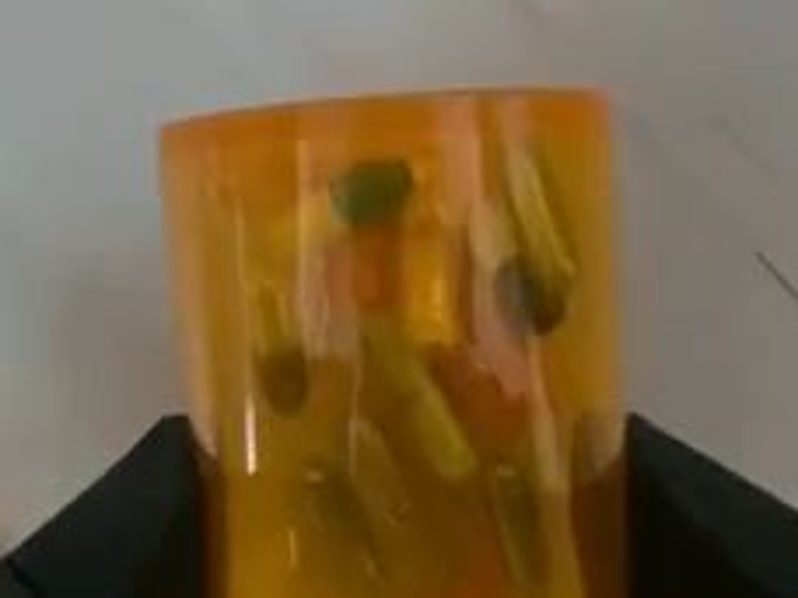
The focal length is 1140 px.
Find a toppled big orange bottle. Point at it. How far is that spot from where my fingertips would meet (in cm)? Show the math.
Where the fingertips would meet: at (390, 475), depth: about 11.0 cm
Toppled big orange bottle: at (386, 225), depth: about 9.0 cm
Ahead = object depth - fingertip depth = 9.0 - 11.0 = -2.0 cm
Right of the fingertips: about -0.2 cm
Down from the fingertips: about -2.3 cm
Straight-line distance = sqrt(ahead^2 + right^2 + down^2) = sqrt((-2.0)^2 + (-0.2)^2 + (-2.3)^2) = 3.1 cm
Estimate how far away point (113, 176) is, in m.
0.121
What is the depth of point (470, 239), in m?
0.090
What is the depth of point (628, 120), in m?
0.112
